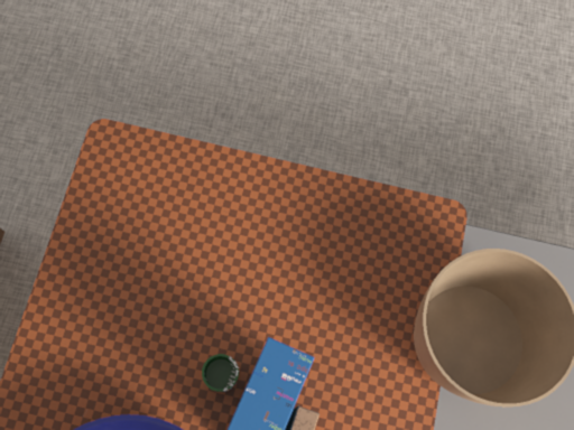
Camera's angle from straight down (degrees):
18
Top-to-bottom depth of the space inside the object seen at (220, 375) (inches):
0.9
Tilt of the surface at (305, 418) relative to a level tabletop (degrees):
0
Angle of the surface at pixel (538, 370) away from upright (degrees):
9
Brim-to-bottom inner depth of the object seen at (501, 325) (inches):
3.7
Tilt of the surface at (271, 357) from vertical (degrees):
90
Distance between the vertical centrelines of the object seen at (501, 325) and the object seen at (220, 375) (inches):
9.8
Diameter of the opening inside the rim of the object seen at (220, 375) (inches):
1.2
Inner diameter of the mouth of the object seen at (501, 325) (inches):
5.2
